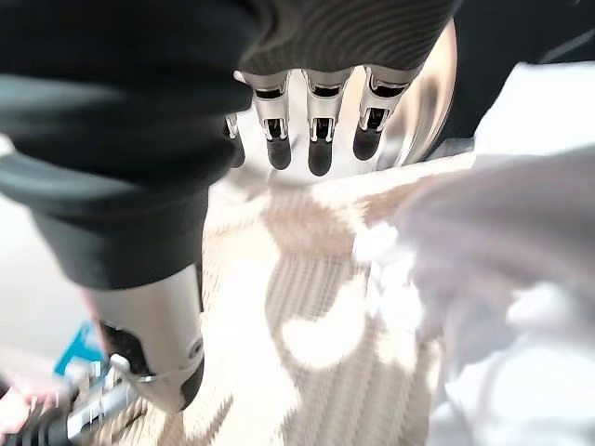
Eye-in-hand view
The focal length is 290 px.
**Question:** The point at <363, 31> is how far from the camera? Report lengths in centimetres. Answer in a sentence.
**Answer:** The point at <363, 31> has a depth from the camera of 6.8 centimetres.

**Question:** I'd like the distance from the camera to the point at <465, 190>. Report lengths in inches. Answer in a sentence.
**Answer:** In camera coordinates, the point at <465, 190> has a depth of 6.1 inches.

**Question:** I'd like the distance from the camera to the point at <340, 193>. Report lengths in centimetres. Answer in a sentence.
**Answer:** Relative to the camera, the point at <340, 193> sits at a depth of 22.5 centimetres.

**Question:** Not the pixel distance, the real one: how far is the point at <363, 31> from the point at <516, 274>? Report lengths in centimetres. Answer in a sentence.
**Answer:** The direct distance between the point at <363, 31> and the point at <516, 274> works out to 12.3 centimetres.

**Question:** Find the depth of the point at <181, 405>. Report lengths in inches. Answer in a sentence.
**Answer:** The point at <181, 405> has a depth from the camera of 3.9 inches.

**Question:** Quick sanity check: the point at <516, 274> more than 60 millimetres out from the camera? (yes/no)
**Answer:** yes

